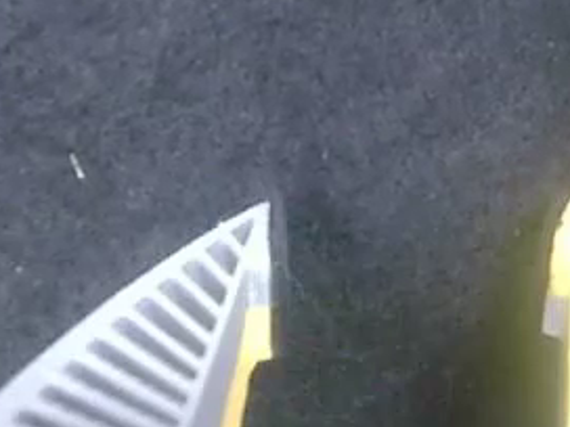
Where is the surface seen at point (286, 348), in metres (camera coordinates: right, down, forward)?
(0.000, 0.018, 0.129)

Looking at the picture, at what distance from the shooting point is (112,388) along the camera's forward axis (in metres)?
0.092

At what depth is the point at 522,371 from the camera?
0.130 meters

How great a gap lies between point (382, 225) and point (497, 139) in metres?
0.019

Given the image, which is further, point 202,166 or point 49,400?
point 202,166

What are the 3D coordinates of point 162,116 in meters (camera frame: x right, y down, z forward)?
(-0.015, -0.012, 0.118)

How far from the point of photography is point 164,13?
0.114 m

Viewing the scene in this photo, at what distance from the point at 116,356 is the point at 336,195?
0.038 m

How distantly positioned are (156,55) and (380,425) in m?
0.058

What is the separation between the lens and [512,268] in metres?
0.126

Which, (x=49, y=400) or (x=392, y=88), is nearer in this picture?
(x=49, y=400)

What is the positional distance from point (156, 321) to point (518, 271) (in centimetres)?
5.1

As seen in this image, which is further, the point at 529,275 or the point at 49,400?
the point at 529,275

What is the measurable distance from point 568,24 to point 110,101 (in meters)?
0.058

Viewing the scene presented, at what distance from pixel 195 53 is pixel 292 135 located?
0.051 feet

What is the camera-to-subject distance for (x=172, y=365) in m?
0.095

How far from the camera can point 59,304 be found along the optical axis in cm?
12.5

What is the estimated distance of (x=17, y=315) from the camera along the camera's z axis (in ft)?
0.411

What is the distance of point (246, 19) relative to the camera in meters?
0.115

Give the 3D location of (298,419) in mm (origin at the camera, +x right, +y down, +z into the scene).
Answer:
(2, 27, 131)

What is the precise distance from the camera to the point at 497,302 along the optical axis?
0.418 ft
